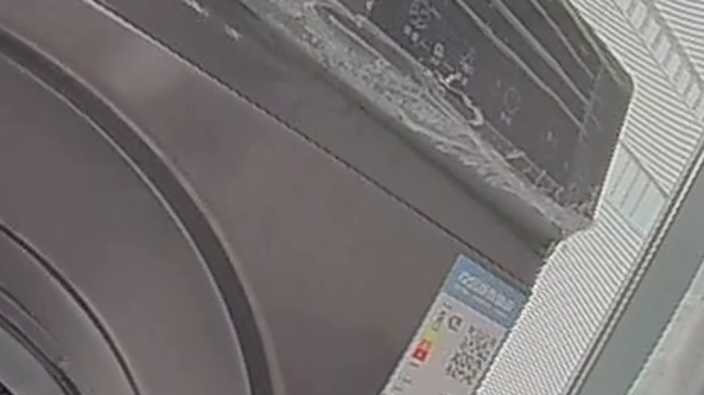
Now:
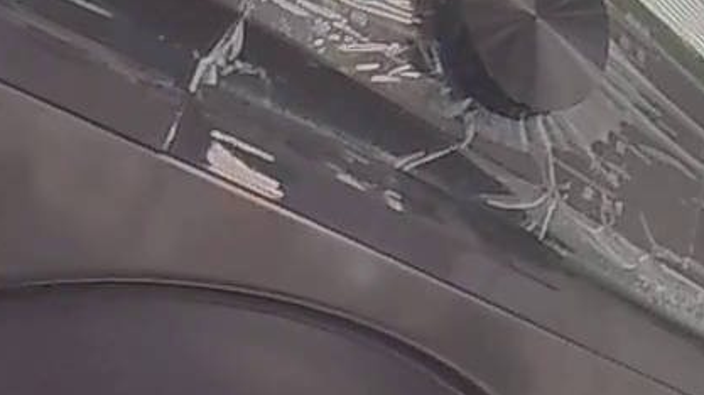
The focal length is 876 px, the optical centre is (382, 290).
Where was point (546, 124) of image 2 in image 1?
out of view
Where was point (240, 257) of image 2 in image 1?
out of view
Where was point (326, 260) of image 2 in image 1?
out of view
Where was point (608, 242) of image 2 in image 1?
out of view
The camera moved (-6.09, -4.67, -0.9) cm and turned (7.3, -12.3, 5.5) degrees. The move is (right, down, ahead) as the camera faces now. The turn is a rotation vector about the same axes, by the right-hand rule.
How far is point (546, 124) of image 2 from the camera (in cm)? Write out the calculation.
Same point in image 1: out of view, so can't triangulate
Depth ≈ 27.1 cm
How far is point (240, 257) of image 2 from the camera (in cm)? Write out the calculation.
Same point in image 1: out of view, so can't triangulate
Depth ≈ 23.8 cm
